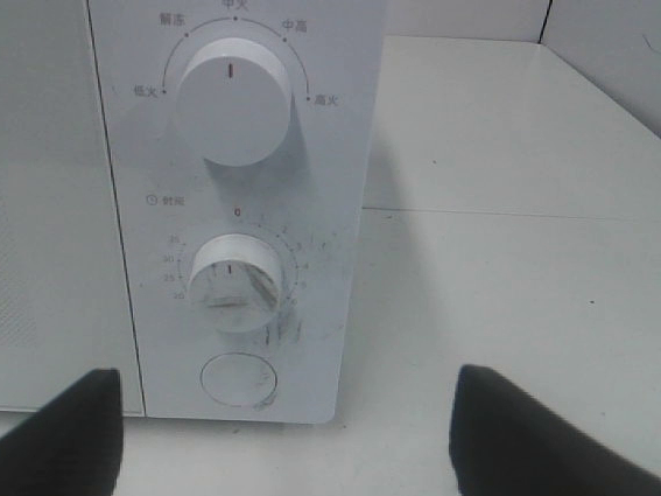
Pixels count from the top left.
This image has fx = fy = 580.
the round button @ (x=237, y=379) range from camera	0.273 metres.
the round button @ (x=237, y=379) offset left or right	0.021 metres left.
